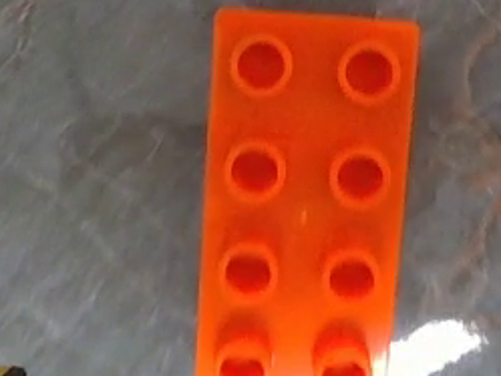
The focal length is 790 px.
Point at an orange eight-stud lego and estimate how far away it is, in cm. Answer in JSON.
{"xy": [306, 208], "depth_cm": 12.3}
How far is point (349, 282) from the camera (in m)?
0.124
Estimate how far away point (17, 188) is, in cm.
13.3
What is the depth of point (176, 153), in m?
0.133
